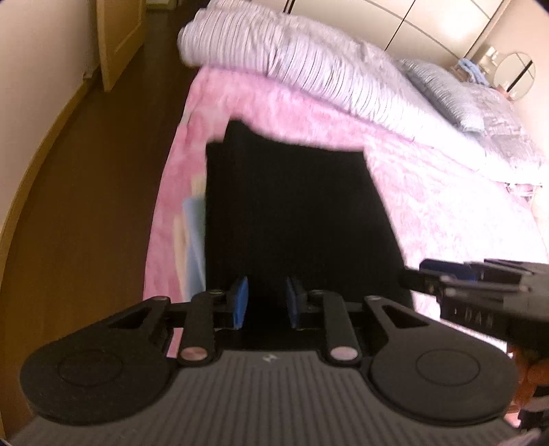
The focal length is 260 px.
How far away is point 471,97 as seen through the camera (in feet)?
2.58

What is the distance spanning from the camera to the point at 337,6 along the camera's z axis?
1.36m

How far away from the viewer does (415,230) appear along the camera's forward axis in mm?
525

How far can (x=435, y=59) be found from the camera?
164.7 cm

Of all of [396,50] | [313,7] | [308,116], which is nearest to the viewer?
[308,116]

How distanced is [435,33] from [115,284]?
111.54 inches

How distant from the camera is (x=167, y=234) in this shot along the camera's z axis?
1.170 ft

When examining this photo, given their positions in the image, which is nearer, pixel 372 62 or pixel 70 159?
pixel 372 62

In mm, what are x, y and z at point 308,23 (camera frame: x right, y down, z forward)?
(158, -774, 781)

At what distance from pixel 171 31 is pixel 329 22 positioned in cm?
144.0

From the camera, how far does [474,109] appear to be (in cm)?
74.7

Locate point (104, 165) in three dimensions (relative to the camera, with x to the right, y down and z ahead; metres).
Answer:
(-0.817, -0.266, 1.062)

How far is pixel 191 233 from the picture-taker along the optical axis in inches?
11.10

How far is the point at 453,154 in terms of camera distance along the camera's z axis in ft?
2.45

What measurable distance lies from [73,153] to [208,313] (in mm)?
1442

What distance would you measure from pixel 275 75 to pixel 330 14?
58.86 inches

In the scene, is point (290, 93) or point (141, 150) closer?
point (290, 93)
